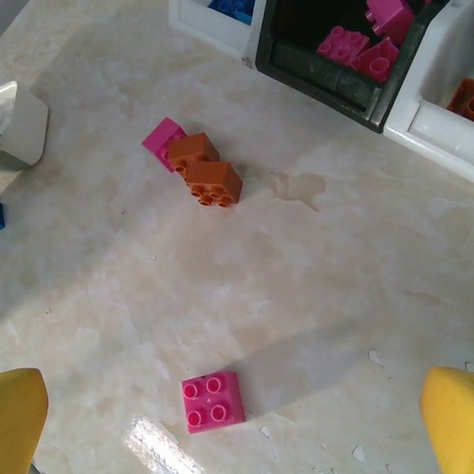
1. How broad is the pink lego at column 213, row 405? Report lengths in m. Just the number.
0.035
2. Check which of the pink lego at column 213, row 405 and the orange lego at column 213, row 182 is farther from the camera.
orange lego
